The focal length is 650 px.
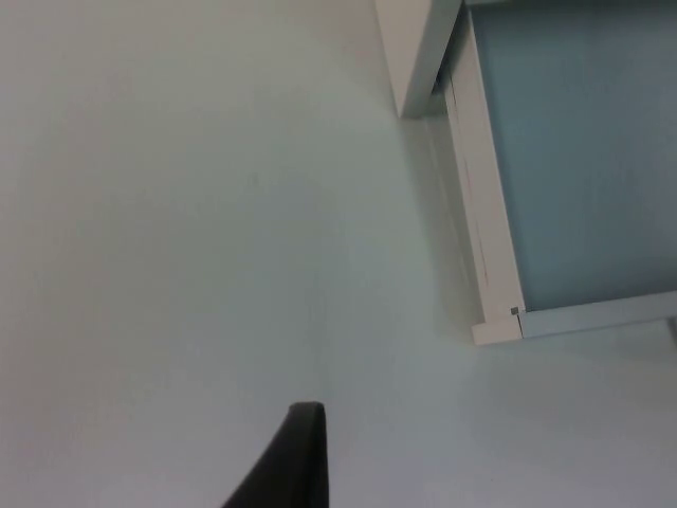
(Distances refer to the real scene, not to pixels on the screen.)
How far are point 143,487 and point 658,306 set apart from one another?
0.263 m

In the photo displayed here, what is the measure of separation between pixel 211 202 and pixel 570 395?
9.12 inches

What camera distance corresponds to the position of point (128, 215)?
378 mm

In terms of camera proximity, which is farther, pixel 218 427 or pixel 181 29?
pixel 181 29

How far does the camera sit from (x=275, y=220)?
38.2 centimetres

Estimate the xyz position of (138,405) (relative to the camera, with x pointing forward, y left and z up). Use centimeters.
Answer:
(34.5, 10.8, -7.4)

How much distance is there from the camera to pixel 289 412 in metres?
0.323

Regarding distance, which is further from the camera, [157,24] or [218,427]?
[157,24]

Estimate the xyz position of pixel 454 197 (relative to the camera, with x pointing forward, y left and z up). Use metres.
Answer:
(0.394, -0.068, 0.041)

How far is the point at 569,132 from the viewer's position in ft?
1.350

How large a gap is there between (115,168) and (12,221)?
6.4cm

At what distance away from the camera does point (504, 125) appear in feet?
1.348

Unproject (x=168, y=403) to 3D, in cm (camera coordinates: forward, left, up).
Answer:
(34.6, 9.2, -7.3)

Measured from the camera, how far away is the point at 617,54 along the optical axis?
1.219ft

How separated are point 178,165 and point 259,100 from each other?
0.066 metres

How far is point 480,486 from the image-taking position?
1.121 feet

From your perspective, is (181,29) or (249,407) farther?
(181,29)

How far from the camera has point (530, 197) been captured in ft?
1.299

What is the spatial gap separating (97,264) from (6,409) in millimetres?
88

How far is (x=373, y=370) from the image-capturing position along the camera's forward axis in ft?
1.173

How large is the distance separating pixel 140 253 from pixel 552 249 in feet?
0.789
